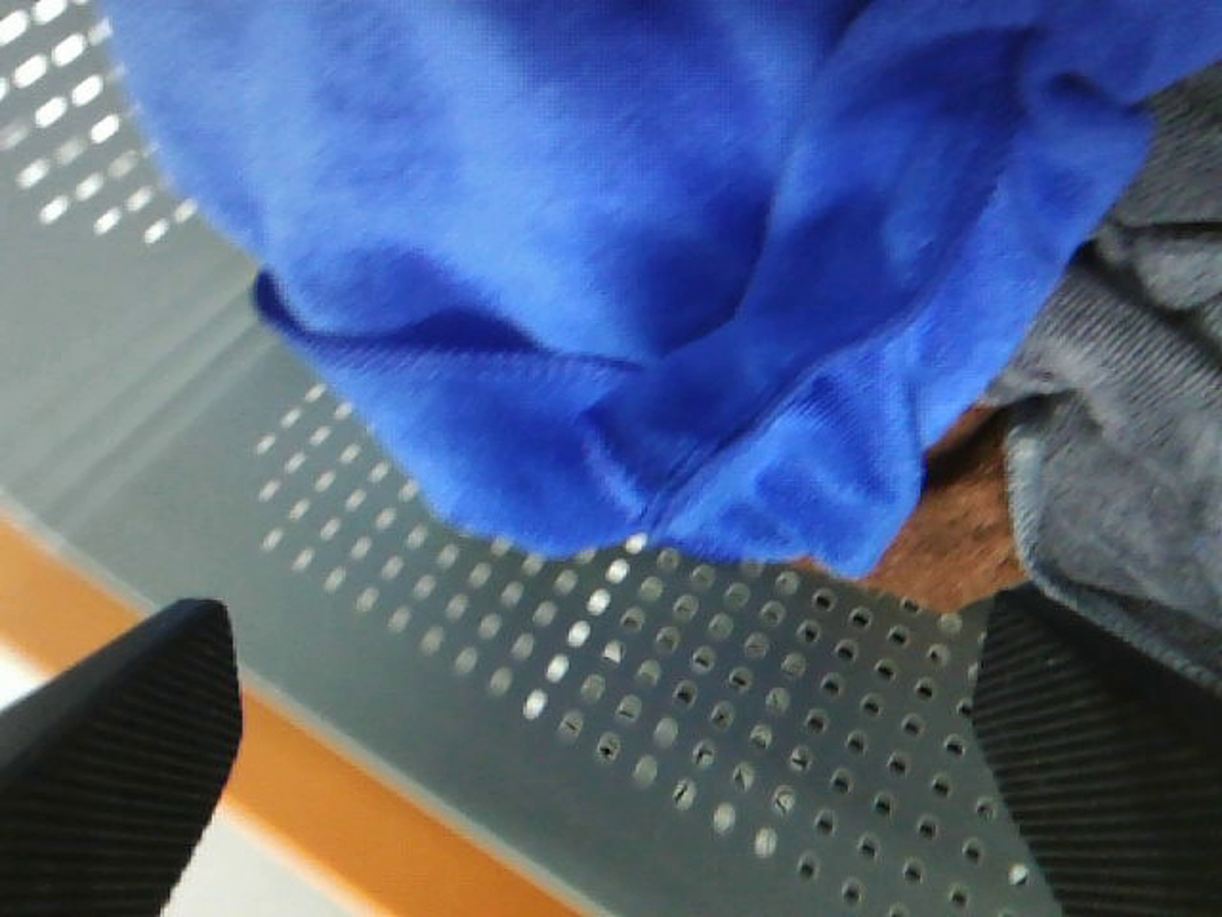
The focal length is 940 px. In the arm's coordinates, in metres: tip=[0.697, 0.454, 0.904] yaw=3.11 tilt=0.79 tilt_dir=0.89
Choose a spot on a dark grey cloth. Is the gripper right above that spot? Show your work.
Dark grey cloth: at (1129, 419)
Spot straight below the gripper: (867, 256)
Gap right in the image ≈ 0.053 m
Gap up in the image ≈ -0.026 m
Image right, in the arm's axes = (cos(yaw), sin(yaw)) = (cos(3.11), sin(3.11)) = (-1.000, 0.032)
Image up, in the arm's axes = (-sin(yaw), cos(yaw)) = (-0.032, -1.000)
Move = gap right × image right + gap up × image up = 0.053 × (-1.000, 0.032) + (-0.026) × (-0.032, -1.000) = (-0.052, 0.028) m
New position = tip + move = (0.697, 0.454) + (-0.052, 0.028) = (0.645, 0.482) m
Distance to move = √((-0.052)² + 0.028²) = 0.059 m
Lined up (within 0.02 m)? 0.059 ≥ 0.02, so no
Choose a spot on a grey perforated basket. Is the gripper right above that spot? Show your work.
Grey perforated basket: at (764, 747)
Spot straight below the gripper: (867, 256)
Gap right in the image ≈ 0.024 m (measured parallel to the ground, though from here the point appears left of the landing spot)
Gap up in the image ≈ -0.114 m
Image right, in the arm's axes = (cos(yaw), sin(yaw)) = (cos(3.11), sin(3.11)) = (-1.000, 0.032)
Image up, in the arm's axes = (-sin(yaw), cos(yaw)) = (-0.032, -1.000)
Move = gap right × image right + gap up × image up = 0.024 × (-1.000, 0.032) + (-0.114) × (-0.032, -1.000) = (-0.020, 0.115) m
New position = tip + move = (0.697, 0.454) + (-0.020, 0.115) = (0.677, 0.569) m
Distance to move = √((-0.020)² + 0.115²) = 0.117 m
Lined up (within 0.02 m)? 0.117 ≥ 0.02, so no
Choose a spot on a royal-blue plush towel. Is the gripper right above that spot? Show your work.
Royal-blue plush towel: at (573, 249)
Spot straight below the gripper: (867, 256)
Gap right in the image ≈ -0.059 m
Gap up in the image ≈ -0.028 m
Image right, in the arm's axes = (cos(yaw), sin(yaw)) = (cos(3.11), sin(3.11)) = (-1.000, 0.032)
Image up, in the arm's axes = (-sin(yaw), cos(yaw)) = (-0.032, -1.000)
Move = gap right × image right + gap up × image up = -0.059 × (-1.000, 0.032) + (-0.028) × (-0.032, -1.000) = (0.060, 0.026) m
New position = tip + move = (0.697, 0.454) + (0.060, 0.026) = (0.757, 0.480) m
Distance to move = √(0.060² + 0.026²) = 0.065 m
Lined up (within 0.02 m)? 0.065 ≥ 0.02, so no
